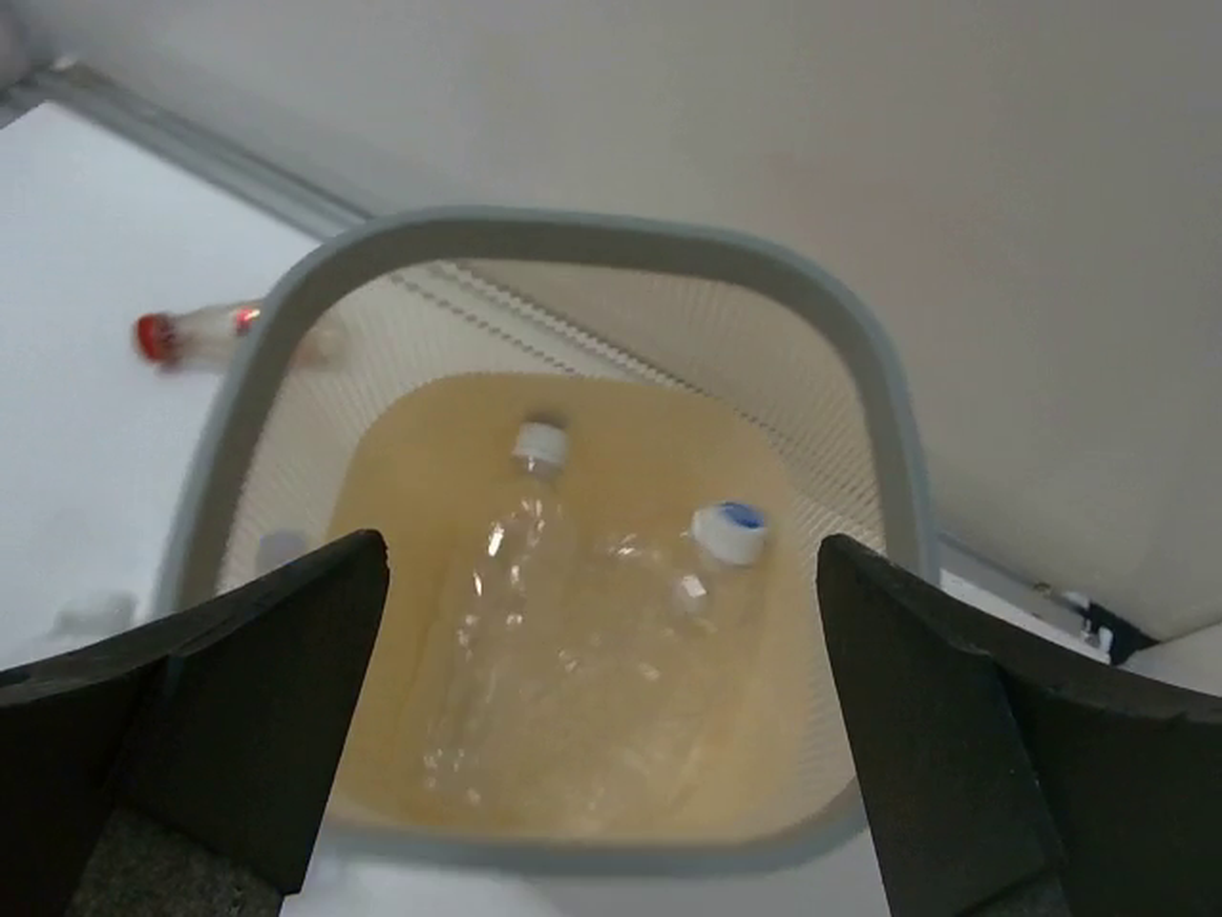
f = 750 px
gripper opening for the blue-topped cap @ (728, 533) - 0.037 m
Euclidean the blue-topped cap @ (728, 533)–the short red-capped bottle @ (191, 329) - 0.467 m
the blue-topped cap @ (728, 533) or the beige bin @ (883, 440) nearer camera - the beige bin
